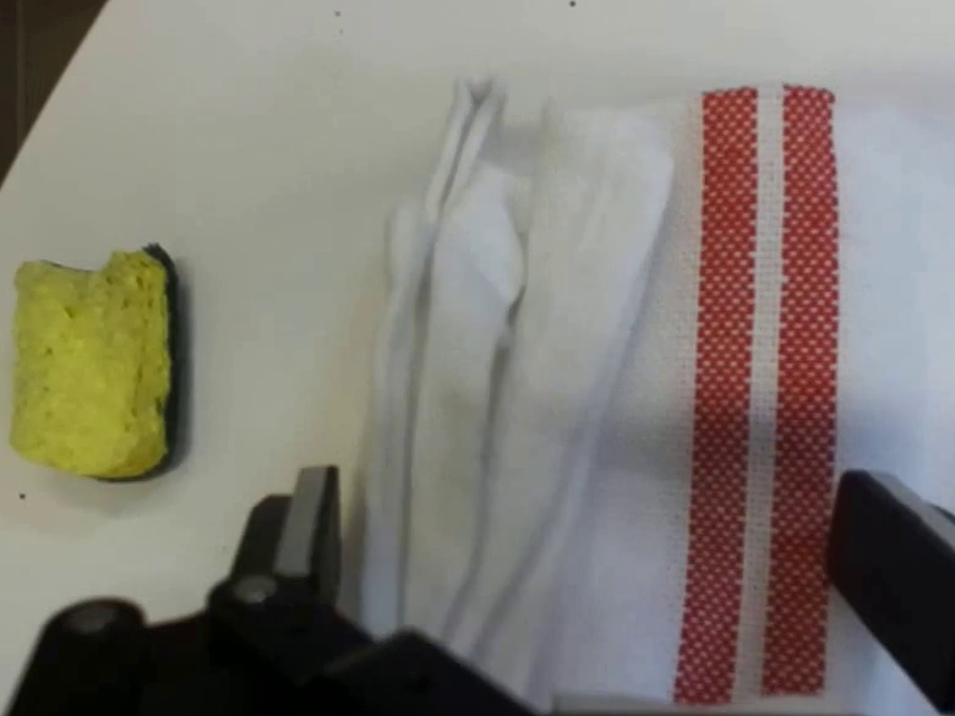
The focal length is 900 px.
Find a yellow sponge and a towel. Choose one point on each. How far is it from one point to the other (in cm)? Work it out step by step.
Yellow sponge: pixel (92, 369), depth ≈ 27.5 cm
Towel: pixel (768, 326), depth ≈ 17.5 cm
Difference across the image ≈ 16.8 cm
Depth difference = 27.5 - 17.5 = 10.0 cm
Straight-line distance = √(difference across the image² + depth difference²) = √(16.8² + 10.0²) = 19.6 cm
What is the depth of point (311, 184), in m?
0.270
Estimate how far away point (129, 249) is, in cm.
29.8
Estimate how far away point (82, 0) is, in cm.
147.3
